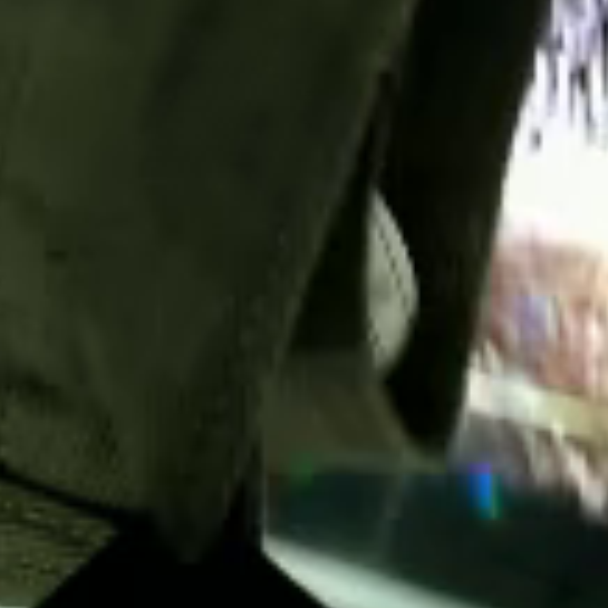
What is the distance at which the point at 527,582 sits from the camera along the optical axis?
0.296m

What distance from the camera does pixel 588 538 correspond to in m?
0.286

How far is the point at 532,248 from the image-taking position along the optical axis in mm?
259

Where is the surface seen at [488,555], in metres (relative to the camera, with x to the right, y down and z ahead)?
(0.042, 0.057, 0.296)

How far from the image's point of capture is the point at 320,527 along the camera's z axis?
0.309 metres

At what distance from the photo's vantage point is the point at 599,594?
29.1cm

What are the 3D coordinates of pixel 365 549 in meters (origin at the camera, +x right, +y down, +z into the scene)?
(0.015, 0.059, 0.308)

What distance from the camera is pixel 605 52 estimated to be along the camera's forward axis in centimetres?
23.7

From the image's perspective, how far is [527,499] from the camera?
11.29 inches

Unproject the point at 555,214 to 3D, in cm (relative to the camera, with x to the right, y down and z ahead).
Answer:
(4.7, -1.7, 25.4)

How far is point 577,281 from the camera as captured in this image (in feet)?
0.850

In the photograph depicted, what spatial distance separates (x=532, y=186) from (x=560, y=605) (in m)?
0.101

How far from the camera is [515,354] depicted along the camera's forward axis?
27.2 centimetres
